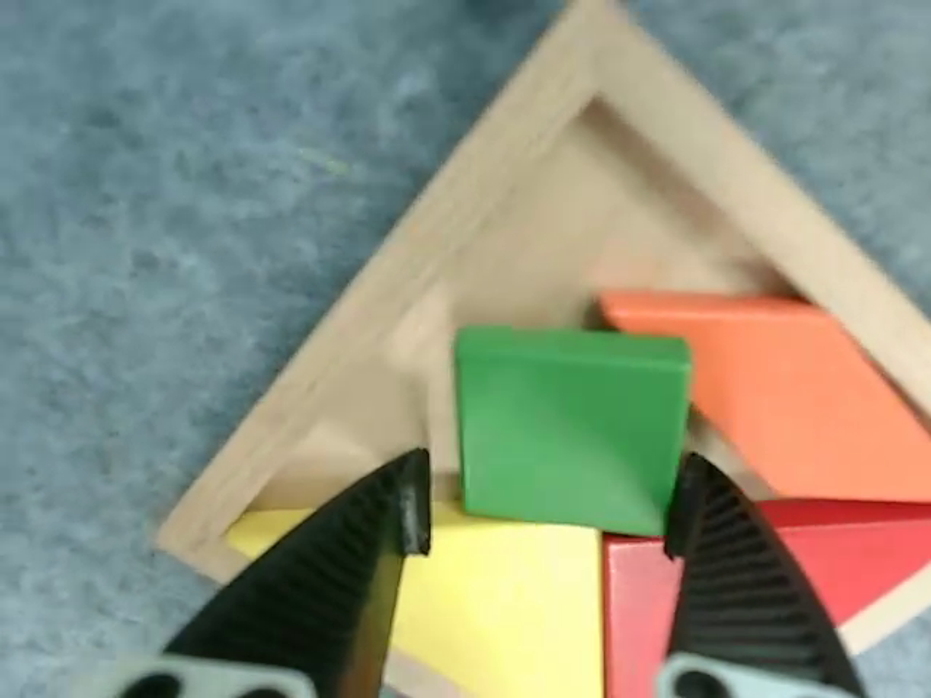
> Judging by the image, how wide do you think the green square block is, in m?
0.038 metres
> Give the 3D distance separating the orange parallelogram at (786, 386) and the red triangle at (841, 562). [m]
0.040 metres
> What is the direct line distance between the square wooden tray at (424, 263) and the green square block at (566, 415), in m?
0.034 metres
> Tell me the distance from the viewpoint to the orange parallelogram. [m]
0.108 metres
